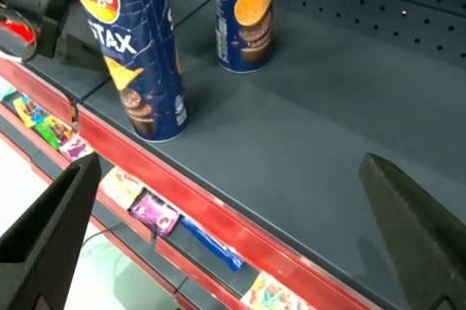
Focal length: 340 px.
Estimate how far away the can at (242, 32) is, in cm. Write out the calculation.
True size ≈ 5.9 cm
Edges: (216, 32), (271, 32)
Apparent size = 271 - 216 = 55 px
Depth = focal length * true size / apparent size = 340 * 5.9 / 55 = 36.5 cm
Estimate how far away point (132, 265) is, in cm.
123.7
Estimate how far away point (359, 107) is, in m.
0.358
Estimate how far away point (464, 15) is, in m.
0.344
